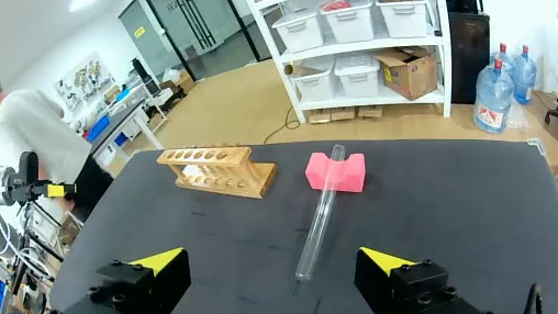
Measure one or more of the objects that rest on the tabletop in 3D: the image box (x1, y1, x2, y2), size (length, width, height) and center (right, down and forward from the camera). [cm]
- pink test tube holder: [305, 153, 366, 192], [8.3, 4.0, 4.1], [8.8, 2.5, 33.5] cm

